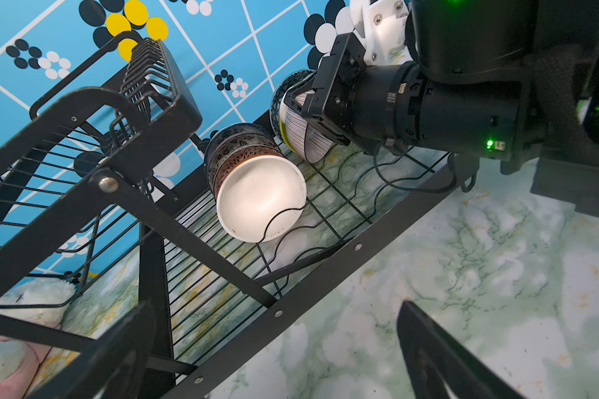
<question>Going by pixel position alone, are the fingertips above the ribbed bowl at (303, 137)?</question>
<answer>no</answer>
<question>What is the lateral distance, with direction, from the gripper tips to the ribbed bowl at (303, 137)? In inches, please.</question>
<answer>right: 1.5 in</answer>
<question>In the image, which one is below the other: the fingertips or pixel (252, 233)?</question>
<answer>the fingertips</answer>
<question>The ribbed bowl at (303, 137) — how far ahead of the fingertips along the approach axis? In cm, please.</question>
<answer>20.7 cm</answer>
